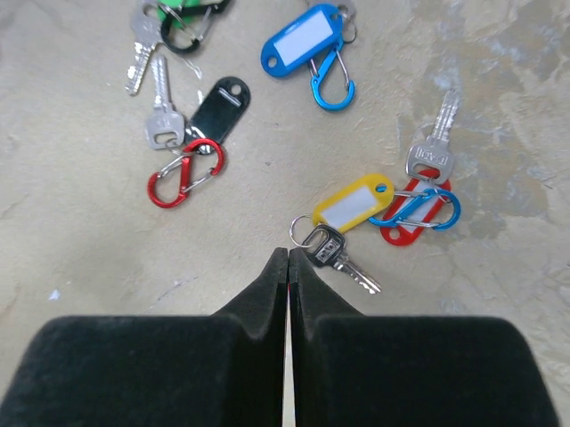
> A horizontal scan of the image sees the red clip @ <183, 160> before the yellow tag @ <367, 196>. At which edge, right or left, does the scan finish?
Right.
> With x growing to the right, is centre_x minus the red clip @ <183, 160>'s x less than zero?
No.
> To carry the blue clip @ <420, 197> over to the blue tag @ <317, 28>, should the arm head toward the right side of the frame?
No.
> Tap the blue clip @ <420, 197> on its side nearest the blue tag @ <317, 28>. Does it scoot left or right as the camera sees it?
Right.
